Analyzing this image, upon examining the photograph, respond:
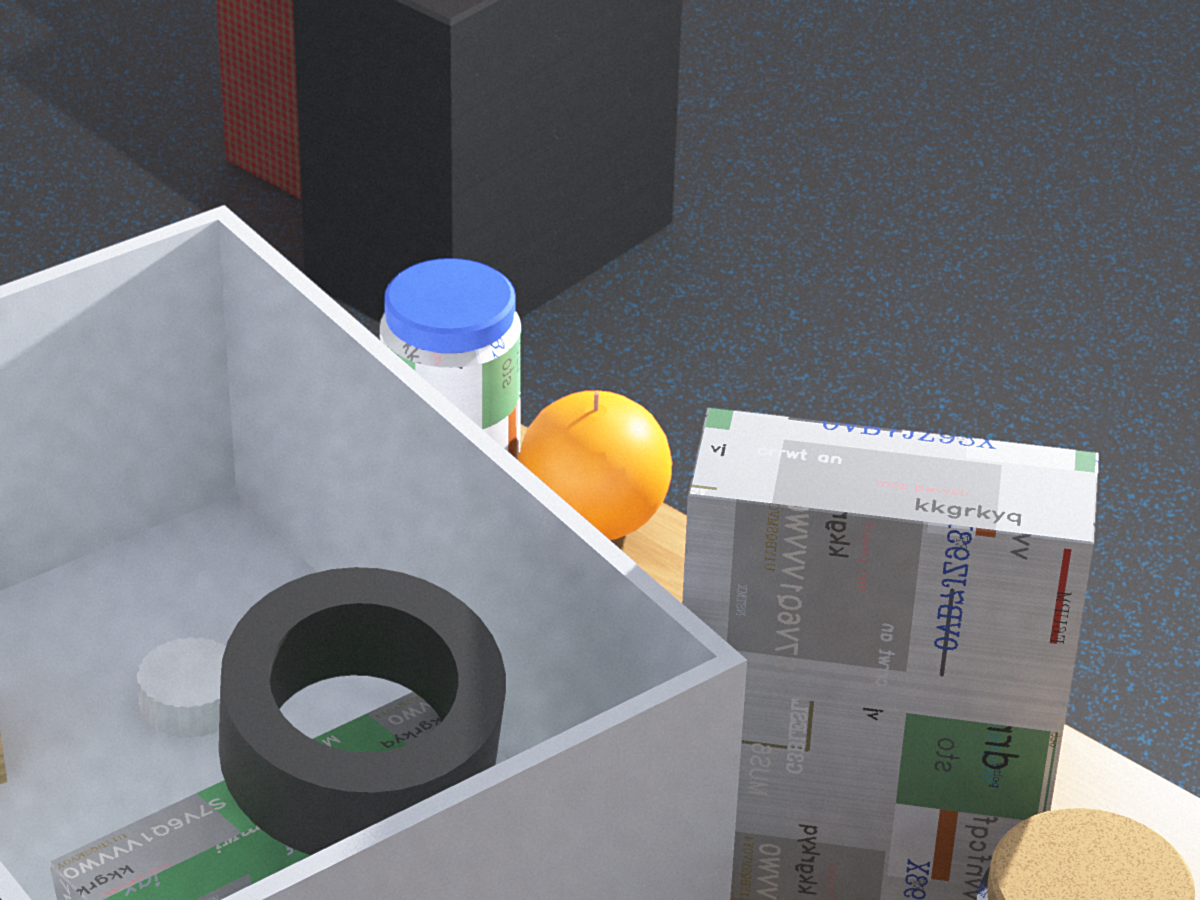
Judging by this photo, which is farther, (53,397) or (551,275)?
(551,275)

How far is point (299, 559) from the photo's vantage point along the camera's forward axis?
148.3 cm

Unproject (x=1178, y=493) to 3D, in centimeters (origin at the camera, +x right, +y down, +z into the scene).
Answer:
(51.9, 3.9, 267.3)

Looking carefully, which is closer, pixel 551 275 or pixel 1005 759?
pixel 1005 759

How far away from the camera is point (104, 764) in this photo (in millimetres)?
1364

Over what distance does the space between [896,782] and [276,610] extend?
10.62 inches

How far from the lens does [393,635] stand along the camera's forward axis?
123.5 cm

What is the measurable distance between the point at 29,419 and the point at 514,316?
0.240m

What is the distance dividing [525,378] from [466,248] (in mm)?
138

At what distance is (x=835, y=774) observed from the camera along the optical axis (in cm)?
125.6

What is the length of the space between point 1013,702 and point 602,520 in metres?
0.311

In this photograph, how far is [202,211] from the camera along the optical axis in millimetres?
2999

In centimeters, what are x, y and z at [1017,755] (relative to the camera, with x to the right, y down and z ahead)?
(17.3, 12.6, 123.3)

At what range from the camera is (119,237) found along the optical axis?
9.708 ft

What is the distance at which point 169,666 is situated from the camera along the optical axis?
4.559ft

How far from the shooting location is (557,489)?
1465mm

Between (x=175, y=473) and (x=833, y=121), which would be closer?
(x=175, y=473)
